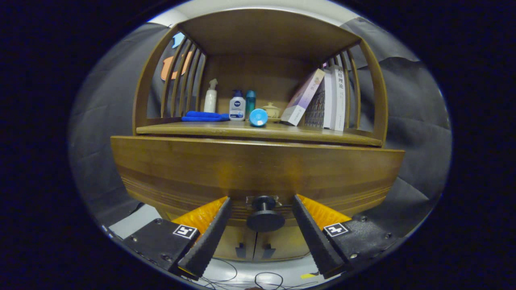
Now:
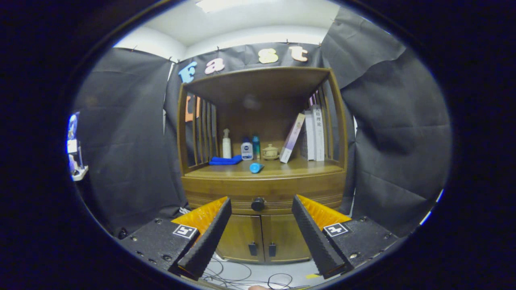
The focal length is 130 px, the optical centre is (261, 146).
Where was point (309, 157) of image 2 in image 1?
[325, 123]
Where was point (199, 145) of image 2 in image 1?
[173, 92]
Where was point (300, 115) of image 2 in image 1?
[318, 71]
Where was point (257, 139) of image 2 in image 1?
[253, 94]
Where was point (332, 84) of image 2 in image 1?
[366, 51]
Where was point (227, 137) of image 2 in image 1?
[213, 89]
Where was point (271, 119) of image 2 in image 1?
[274, 75]
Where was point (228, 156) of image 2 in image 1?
[211, 111]
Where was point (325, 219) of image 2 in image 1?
on the gripper
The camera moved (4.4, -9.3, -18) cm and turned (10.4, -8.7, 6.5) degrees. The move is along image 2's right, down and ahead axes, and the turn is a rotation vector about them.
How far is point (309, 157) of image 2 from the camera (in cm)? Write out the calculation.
In image 1: (325, 123)
Lens distortion: too large to triangulate
Depth ≈ 52.5 cm
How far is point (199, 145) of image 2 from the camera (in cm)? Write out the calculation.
In image 1: (173, 92)
Lens distortion: too large to triangulate
Depth ≈ 52.7 cm
